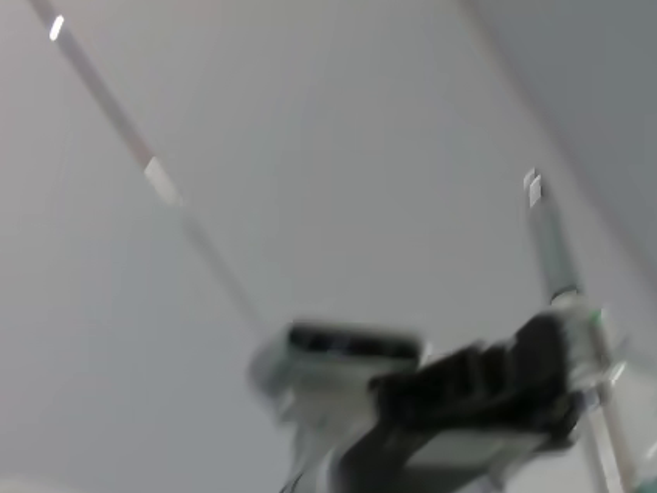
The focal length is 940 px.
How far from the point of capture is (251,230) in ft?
3.050

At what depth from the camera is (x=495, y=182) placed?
94.8 centimetres

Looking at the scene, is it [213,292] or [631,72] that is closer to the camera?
[631,72]

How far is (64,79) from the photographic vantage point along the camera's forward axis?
920mm

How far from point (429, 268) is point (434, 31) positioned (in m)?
0.240

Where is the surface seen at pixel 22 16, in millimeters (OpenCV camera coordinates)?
(-287, -216, 922)

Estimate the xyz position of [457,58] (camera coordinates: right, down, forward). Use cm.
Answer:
(13.1, -19.1, 95.3)

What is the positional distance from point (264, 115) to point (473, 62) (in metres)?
0.218

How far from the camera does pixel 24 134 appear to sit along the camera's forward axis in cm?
91.3

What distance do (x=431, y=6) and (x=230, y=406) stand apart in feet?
1.461

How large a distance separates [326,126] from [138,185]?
191 mm

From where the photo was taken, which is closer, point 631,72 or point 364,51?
point 631,72

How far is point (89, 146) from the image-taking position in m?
0.918

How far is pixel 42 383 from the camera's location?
2.833 feet

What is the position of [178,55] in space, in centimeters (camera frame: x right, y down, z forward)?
(-14.5, -18.7, 94.0)

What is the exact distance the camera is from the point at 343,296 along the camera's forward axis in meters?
0.932

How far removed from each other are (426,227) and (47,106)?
382 millimetres

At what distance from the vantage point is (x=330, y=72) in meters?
0.946

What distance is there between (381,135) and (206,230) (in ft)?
0.648

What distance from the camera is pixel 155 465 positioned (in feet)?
2.859
